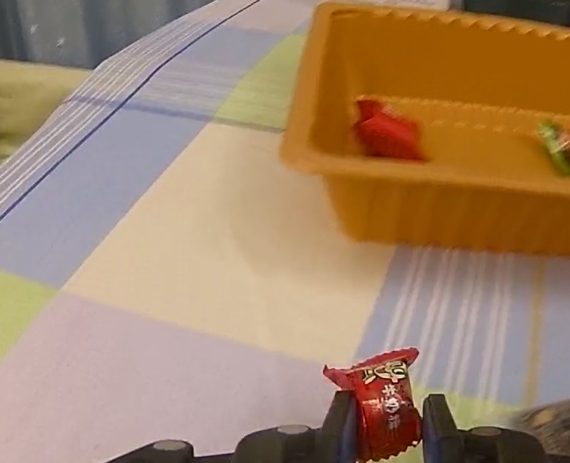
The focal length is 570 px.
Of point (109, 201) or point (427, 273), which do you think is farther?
point (109, 201)

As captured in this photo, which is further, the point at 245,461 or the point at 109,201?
the point at 109,201

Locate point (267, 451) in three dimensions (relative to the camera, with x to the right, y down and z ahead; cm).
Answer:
(-0.4, 3.7, 9.2)

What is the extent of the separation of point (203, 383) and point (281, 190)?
0.447 ft

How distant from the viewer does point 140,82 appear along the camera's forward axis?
441mm

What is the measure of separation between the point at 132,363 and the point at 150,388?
0.66 inches

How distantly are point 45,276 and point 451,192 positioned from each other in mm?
205

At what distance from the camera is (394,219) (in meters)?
0.271

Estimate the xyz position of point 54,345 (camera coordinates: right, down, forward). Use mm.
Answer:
(-107, 50, 241)

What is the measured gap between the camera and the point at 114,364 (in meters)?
0.234

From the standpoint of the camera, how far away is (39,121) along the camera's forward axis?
3.140 ft

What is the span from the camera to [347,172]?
232 mm

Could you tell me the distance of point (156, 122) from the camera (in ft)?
1.288

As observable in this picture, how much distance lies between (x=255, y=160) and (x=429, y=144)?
0.115 metres

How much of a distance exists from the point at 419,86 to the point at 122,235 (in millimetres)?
239

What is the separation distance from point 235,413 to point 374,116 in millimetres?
193

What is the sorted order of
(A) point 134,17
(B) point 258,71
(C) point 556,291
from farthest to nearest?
(A) point 134,17
(B) point 258,71
(C) point 556,291

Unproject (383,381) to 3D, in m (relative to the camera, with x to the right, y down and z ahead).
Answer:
(0.026, 0.041, 0.151)

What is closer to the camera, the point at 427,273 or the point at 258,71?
the point at 427,273

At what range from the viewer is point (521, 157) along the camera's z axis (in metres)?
0.352

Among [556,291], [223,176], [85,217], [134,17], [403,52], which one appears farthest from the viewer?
[134,17]

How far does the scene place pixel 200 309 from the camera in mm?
258

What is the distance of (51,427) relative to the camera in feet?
0.684
